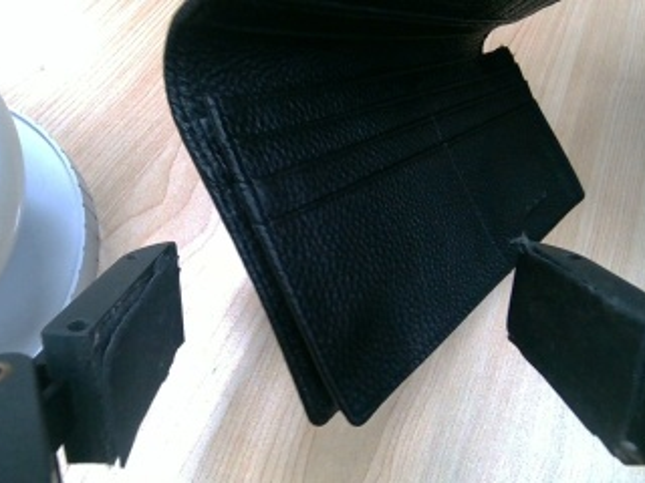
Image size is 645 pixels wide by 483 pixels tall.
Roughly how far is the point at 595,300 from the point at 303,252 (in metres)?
0.060

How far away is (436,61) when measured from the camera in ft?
0.584

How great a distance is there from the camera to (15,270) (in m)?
0.161

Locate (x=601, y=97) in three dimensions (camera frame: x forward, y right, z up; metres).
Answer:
(0.267, 0.165, 0.086)

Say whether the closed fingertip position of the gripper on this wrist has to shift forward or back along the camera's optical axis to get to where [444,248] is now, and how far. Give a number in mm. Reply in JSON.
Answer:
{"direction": "forward", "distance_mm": 33}

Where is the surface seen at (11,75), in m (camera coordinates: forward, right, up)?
(0.213, -0.159, 0.085)

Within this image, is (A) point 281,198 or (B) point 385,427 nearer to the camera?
(A) point 281,198

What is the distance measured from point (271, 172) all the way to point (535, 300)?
0.066m

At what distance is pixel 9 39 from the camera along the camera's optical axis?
222 millimetres

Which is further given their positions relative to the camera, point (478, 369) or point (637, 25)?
point (637, 25)

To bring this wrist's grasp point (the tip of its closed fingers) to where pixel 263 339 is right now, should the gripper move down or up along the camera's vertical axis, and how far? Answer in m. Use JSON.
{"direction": "down", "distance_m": 0.033}

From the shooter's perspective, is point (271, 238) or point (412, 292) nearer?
point (271, 238)

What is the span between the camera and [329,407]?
10.6cm

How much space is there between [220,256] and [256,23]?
0.109 m

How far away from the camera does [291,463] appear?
0.165 m

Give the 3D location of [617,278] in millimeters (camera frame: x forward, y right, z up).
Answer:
(81, 53, -7)

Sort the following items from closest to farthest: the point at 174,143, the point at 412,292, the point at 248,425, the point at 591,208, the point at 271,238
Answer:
the point at 271,238
the point at 412,292
the point at 248,425
the point at 174,143
the point at 591,208

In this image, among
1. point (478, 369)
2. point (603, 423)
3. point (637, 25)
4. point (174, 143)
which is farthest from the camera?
point (637, 25)

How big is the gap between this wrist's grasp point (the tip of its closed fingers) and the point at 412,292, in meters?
0.029

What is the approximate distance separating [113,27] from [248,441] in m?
0.226

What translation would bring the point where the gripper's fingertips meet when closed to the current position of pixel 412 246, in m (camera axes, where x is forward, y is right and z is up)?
(0.022, 0.024, 0.006)

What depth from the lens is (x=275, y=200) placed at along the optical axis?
0.349 ft

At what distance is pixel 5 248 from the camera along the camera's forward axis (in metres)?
0.131

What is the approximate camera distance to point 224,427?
166 millimetres

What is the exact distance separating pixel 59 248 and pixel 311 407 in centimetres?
12.7

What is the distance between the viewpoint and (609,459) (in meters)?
0.184

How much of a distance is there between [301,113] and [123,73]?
0.501 feet
